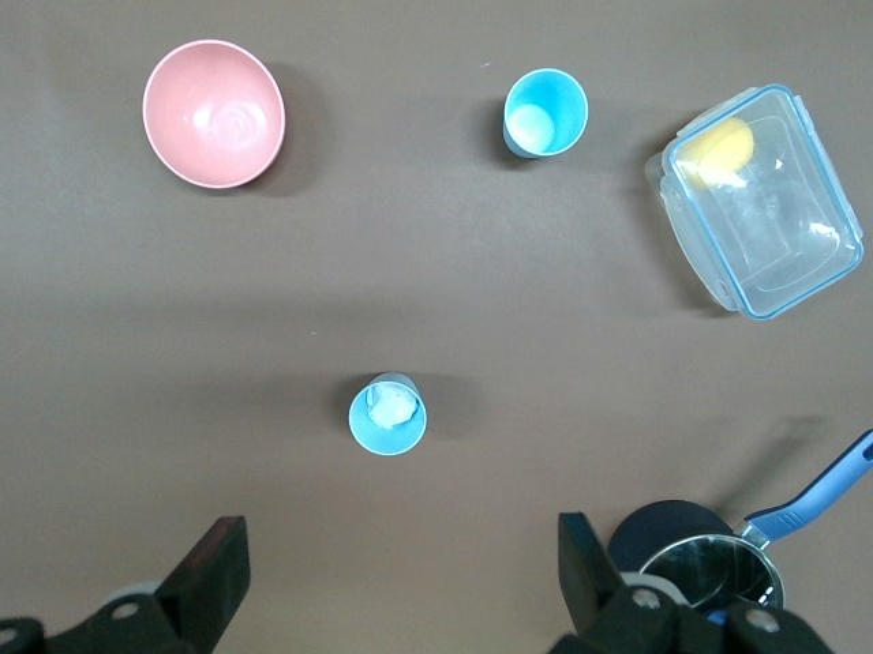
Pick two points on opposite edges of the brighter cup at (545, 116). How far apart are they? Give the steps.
Physical size ≈ 8.6 cm
Edge pixels: (545, 68), (545, 156)
Size in pixels = 156 - 68 = 88 px
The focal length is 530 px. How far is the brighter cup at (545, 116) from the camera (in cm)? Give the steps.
Depth = focal length · physical size / size in pixels = 530 · 8.6 / 88 = 51.8 cm
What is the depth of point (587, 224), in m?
0.573
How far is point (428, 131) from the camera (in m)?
0.555
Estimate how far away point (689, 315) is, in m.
0.592
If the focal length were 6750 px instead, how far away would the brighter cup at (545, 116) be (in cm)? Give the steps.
Depth = focal length · physical size / size in pixels = 6750 · 8.6 / 88 = 659.7 cm
